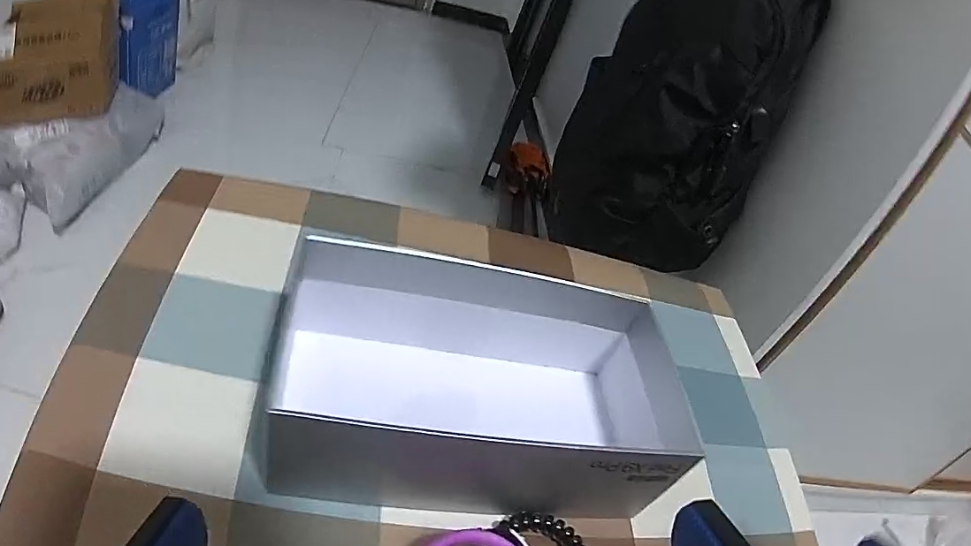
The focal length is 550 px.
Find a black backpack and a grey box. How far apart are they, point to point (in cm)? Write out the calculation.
Black backpack: pixel (670, 128), depth ≈ 47.1 cm
Grey box: pixel (420, 379), depth ≈ 27.9 cm
Offset across the image ≈ 33.7 cm
Depth offset = 47.1 − 27.9 = 19.2 cm
Straight-line distance = √(offset across the image² + depth offset²) = √(33.7² + 19.2²) = 38.8 cm
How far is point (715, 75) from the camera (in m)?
0.41
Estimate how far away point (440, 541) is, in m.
0.20
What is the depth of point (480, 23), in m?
2.16
